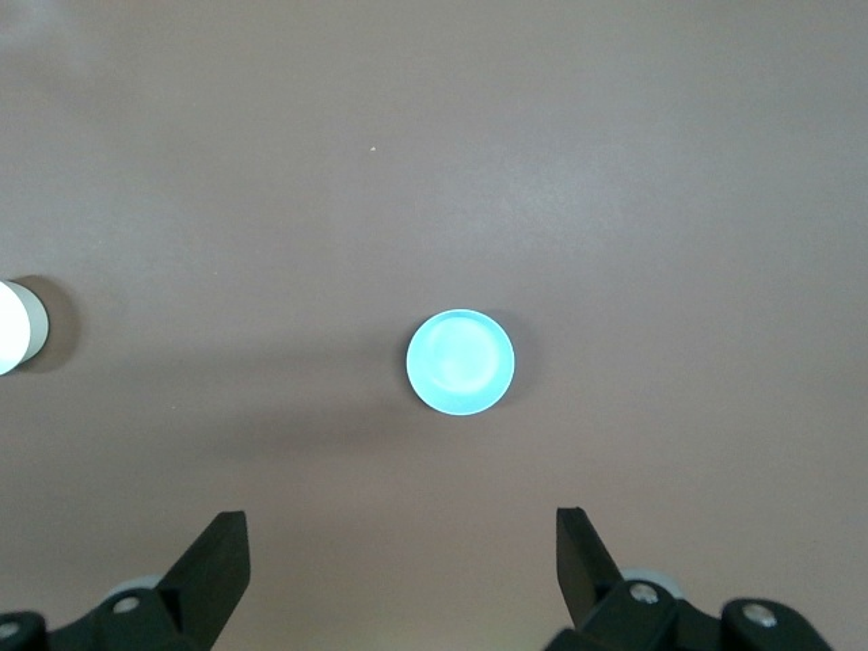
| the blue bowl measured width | 12.3 cm |
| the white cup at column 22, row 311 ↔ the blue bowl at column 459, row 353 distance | 50.0 cm |
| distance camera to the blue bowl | 62.1 cm |
